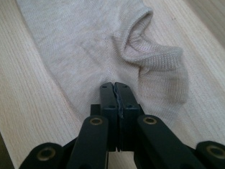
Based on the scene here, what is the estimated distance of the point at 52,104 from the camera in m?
0.116

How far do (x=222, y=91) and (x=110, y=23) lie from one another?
0.092 meters

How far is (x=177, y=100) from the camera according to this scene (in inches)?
4.47

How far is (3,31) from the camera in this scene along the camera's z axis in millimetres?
127

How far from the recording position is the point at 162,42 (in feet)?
0.397

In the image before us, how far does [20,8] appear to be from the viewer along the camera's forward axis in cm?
12.9

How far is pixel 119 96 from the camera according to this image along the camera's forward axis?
0.261 ft

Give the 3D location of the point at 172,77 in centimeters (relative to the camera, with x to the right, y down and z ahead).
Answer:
(4.1, -0.5, 11.0)

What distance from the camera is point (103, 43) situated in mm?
114

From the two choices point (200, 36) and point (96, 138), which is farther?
point (200, 36)

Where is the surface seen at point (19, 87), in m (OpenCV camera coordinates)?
(-0.074, 0.002, 0.119)

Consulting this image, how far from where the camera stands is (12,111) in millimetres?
116

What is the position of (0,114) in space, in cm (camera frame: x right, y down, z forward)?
(-8.8, 2.3, 11.6)

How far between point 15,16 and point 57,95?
0.081 m

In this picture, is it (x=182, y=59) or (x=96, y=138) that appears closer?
(x=96, y=138)

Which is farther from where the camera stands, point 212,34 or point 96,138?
point 212,34

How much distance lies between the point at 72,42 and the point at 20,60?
0.154 ft

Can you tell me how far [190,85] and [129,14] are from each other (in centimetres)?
6.6

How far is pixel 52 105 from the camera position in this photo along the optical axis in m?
0.116

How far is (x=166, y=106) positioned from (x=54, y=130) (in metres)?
0.083

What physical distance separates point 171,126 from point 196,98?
1.03 inches
